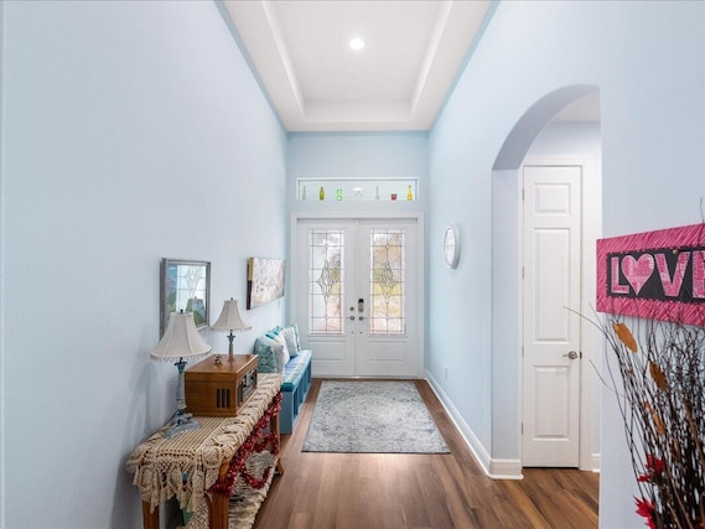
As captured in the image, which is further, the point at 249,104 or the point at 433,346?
the point at 433,346

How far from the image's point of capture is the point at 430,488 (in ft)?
8.24

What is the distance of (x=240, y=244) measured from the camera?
314 cm

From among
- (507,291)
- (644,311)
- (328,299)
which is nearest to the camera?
(644,311)

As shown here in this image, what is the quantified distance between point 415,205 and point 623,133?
12.3ft

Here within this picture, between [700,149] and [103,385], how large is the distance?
2.27 m

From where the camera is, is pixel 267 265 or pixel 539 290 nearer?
pixel 539 290

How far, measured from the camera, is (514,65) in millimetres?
2336

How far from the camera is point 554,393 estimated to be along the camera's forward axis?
111 inches

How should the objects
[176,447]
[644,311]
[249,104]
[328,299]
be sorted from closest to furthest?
[644,311] → [176,447] → [249,104] → [328,299]

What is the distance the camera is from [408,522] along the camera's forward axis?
2173mm

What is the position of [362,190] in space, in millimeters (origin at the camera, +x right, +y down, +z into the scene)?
(145, -1103, 5216)

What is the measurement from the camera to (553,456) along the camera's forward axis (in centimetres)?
280

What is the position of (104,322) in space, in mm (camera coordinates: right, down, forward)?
(-1017, 239, 1433)

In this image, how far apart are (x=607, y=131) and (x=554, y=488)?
8.03ft

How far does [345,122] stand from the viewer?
188 inches

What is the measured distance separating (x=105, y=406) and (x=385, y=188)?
4.42 metres

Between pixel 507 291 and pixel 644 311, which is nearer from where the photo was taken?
pixel 644 311

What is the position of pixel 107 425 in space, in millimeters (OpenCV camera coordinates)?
(-1017, 667, 1448)

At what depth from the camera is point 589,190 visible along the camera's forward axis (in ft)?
9.32

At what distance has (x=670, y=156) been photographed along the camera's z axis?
1.18 meters

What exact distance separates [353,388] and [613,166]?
3907mm

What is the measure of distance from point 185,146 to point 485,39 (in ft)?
8.18
